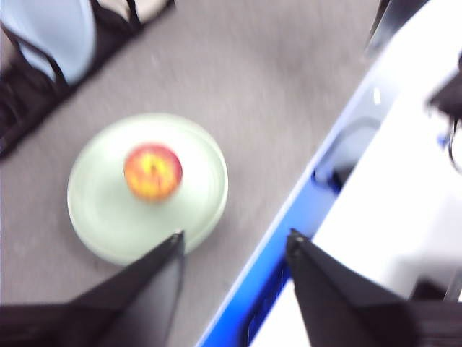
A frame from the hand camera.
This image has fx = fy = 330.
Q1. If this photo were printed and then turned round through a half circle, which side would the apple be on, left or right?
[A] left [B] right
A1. B

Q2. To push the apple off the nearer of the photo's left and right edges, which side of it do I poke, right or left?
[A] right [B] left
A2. A

